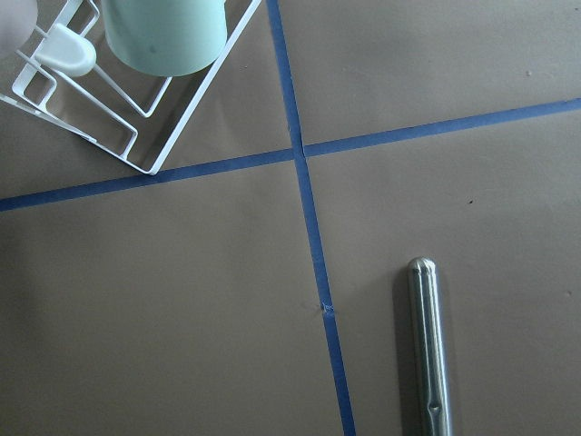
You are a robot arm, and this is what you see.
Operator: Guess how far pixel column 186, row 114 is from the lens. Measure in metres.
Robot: approx. 0.347 metres
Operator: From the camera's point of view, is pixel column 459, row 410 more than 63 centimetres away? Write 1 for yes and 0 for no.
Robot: 0
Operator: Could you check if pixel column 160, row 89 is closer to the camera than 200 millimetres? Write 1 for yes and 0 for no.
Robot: 0
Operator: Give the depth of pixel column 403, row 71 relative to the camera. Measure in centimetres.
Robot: approx. 35.6 centimetres
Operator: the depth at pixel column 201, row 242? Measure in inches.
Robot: approx. 13.8 inches
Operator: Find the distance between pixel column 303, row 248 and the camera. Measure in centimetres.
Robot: approx. 35.2 centimetres
